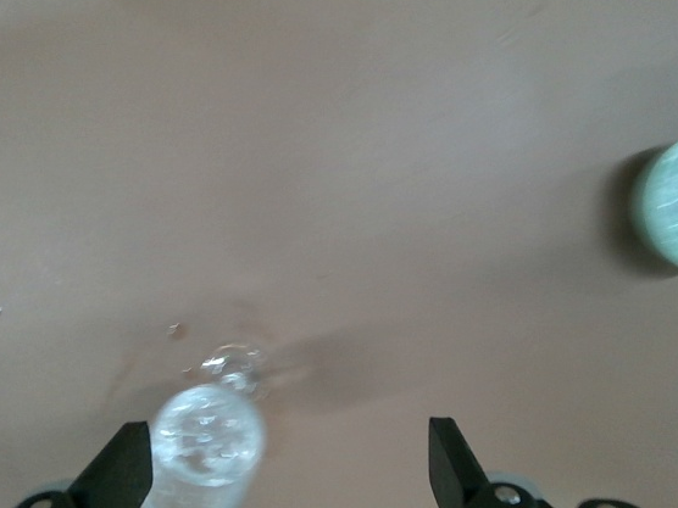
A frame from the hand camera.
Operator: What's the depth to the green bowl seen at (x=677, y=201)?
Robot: 46.7 cm
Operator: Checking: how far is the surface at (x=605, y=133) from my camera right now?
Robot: 48.9 cm
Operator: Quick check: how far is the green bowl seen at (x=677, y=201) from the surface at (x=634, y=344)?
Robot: 15.3 cm
